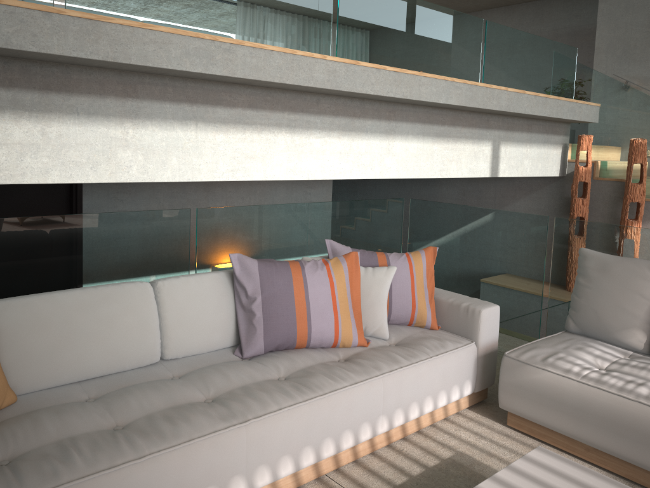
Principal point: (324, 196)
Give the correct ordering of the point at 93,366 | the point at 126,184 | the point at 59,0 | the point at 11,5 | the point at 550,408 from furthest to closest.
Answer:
the point at 59,0 → the point at 126,184 → the point at 550,408 → the point at 93,366 → the point at 11,5

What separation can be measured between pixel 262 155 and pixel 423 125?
1.55m

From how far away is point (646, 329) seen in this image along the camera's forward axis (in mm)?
3005

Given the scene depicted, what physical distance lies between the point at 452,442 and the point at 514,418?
0.38 metres

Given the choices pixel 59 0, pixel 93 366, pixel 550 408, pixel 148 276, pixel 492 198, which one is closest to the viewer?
pixel 93 366

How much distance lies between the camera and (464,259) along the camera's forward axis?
4719mm

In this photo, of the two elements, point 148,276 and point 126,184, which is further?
point 126,184

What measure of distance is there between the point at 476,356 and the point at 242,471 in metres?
1.50

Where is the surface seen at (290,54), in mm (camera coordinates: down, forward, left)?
(-804, 3183, 196)

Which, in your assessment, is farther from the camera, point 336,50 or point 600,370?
point 336,50

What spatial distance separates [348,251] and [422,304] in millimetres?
517

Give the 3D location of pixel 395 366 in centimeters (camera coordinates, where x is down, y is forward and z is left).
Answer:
(81, 267, -33)

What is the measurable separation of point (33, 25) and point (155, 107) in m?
0.78

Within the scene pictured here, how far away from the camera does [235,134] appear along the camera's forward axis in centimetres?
334

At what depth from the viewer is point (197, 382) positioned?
2.42 m

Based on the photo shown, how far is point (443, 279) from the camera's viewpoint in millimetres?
4888

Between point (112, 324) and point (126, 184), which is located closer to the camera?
point (112, 324)

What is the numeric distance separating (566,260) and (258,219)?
88.6 inches

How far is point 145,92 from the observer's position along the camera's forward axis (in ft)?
9.69

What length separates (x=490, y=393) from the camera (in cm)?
335

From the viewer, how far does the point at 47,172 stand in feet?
8.78

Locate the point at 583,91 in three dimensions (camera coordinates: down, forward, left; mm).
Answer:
(-1127, 6025, -2778)

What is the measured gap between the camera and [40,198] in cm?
434
